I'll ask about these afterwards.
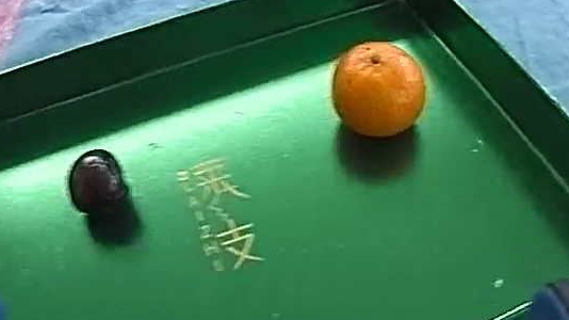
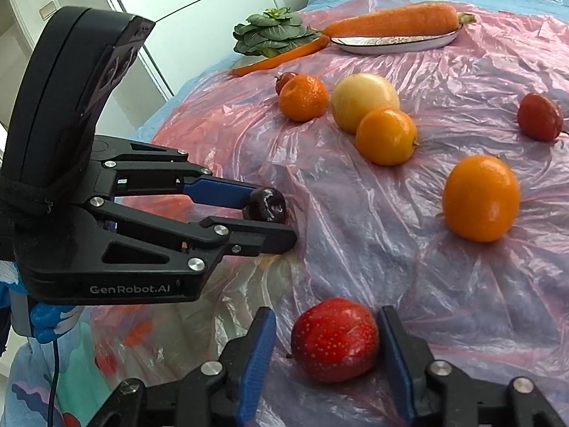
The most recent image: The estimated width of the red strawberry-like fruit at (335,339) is 3.3 centimetres.
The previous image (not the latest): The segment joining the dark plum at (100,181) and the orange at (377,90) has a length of 12.9 centimetres.
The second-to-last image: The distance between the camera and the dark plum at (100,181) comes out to 27.9 centimetres.
